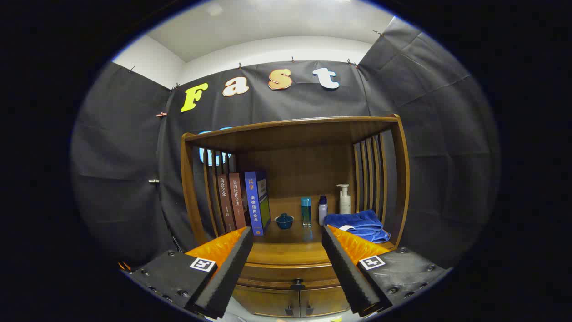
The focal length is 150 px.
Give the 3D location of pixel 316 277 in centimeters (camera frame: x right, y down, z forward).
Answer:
(8.2, 36.1, 27.6)

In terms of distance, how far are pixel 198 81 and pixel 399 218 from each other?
189.7cm

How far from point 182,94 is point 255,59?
0.86 metres

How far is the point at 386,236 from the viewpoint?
339 mm

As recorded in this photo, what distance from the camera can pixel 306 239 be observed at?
462 millimetres

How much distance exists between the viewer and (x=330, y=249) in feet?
0.31

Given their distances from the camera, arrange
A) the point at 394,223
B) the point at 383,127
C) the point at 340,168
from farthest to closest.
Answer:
1. the point at 340,168
2. the point at 383,127
3. the point at 394,223

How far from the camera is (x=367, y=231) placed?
14.37 inches

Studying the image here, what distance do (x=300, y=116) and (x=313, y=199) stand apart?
2.492ft

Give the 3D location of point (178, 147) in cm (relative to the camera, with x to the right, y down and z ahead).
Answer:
(-94.4, -14.8, 105.7)

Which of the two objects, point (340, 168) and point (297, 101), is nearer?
point (340, 168)

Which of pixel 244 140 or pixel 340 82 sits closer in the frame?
pixel 244 140

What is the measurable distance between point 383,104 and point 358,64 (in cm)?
67.6

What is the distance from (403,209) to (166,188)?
1590 mm

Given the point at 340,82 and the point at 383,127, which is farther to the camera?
the point at 340,82

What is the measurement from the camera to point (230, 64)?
1176mm

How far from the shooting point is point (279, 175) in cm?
70.9

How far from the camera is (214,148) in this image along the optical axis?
1.789ft

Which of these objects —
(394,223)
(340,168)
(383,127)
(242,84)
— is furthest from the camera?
(242,84)

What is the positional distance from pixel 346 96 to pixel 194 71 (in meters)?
1.73

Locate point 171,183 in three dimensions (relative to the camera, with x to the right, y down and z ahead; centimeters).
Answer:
(-100.6, 21.6, 100.9)

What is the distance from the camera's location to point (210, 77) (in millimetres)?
1138

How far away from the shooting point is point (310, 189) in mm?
687
